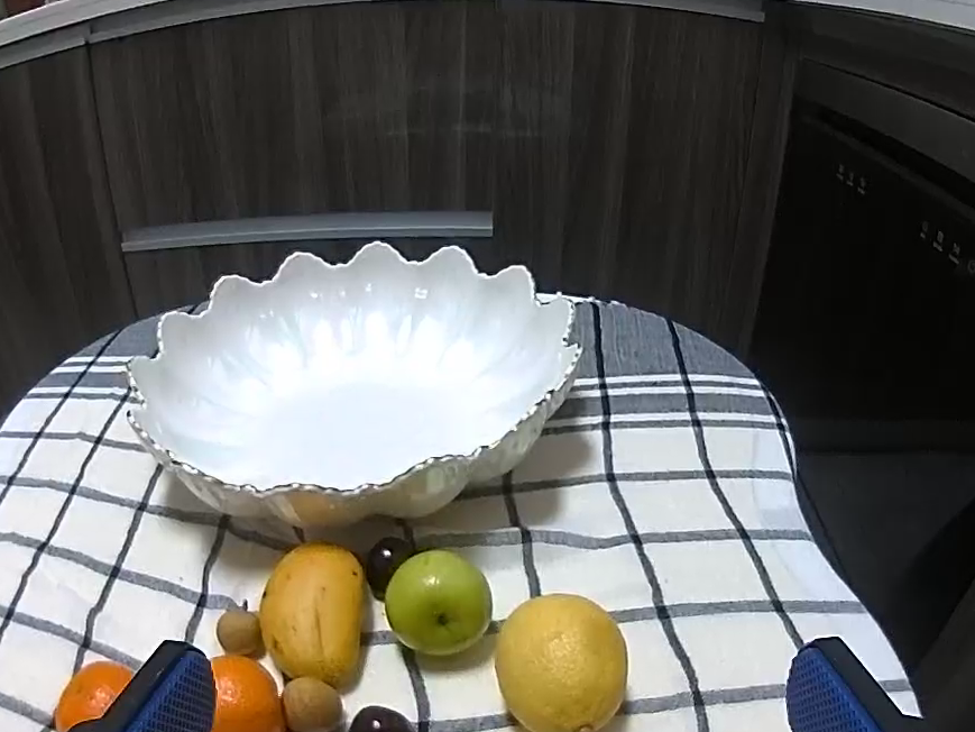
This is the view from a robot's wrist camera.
If the mango were nudged slightly leftward in the image, would it get farther sideways from the lemon?
Answer:
yes
With the least rotation, the arm should get the bowl at pixel [222, 369] off the edge of the image. Should the camera yaw right or left?
Answer:
right
If a vertical line swept across the image from left to right, which would it hit last: the lemon or the mango?
Answer:
the lemon
On a centred gripper, which side is a bumper pad against the bowl at pixel [222, 369] least needed, right or left?
Answer:
right
